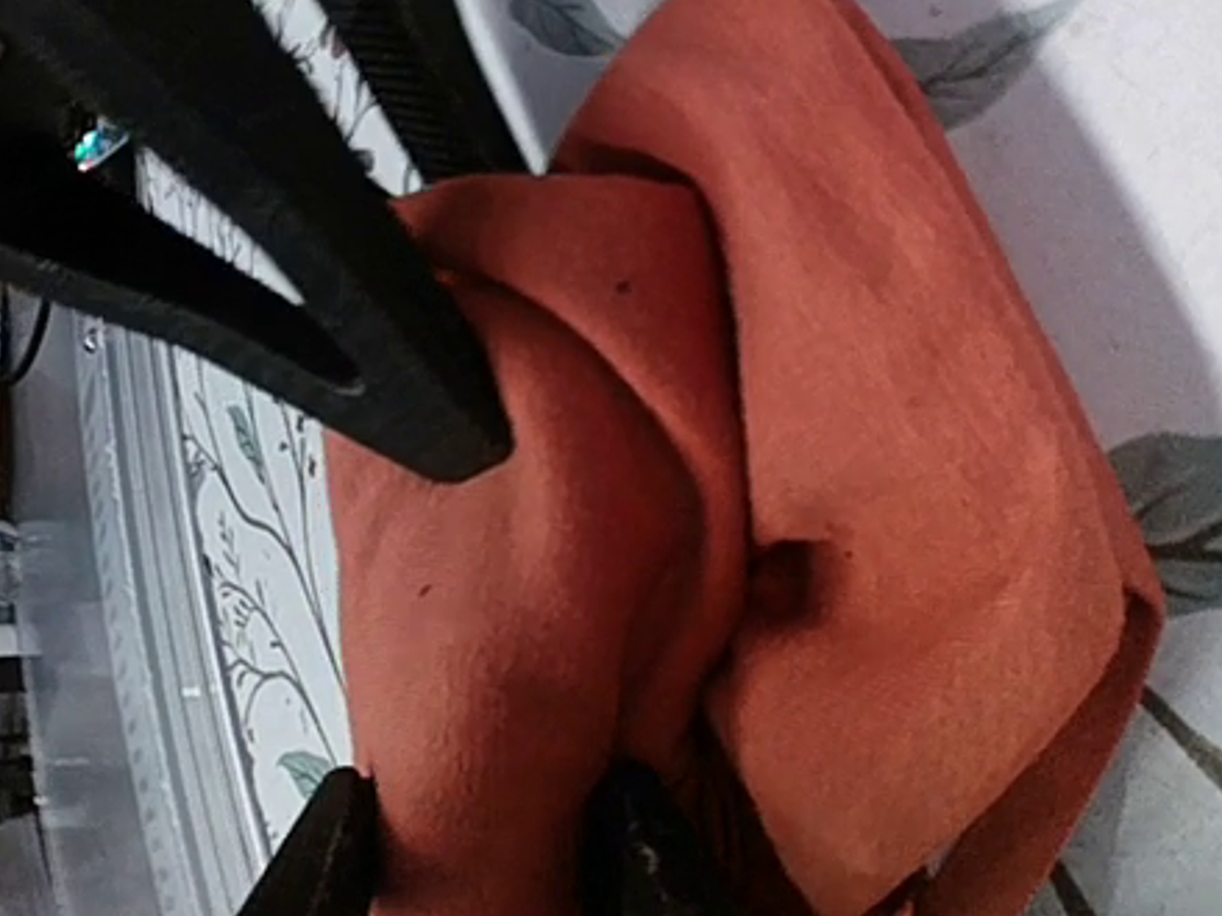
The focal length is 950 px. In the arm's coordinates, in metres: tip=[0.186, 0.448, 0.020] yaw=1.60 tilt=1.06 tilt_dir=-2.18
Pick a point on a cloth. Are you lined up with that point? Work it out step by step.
Cloth: at (800, 555)
Where the gripper would land if lowered straight down: (626, 762)
Offset right in the image ≈ 0.033 m
Offset up in the image ≈ 0.029 m
Image right, in the arm's axes = (cos(yaw), sin(yaw)) = (cos(1.60), sin(1.60)) = (-0.029, 1.000)
Image up, in the arm's axes = (-sin(yaw), cos(yaw)) = (-1.000, -0.029)
Move = offset right · image right + offset up · image up = 0.033 · (-0.029, 1.000) + 0.029 · (-1.000, -0.029) = (-0.030, 0.032) m
New position = tip + move = (0.186, 0.448) + (-0.030, 0.032) = (0.156, 0.480) m
Length of the move = √((-0.030)² + 0.032²) = 0.044 m
Lined up (within 0.02 m)? 0.044 ≥ 0.02, so no
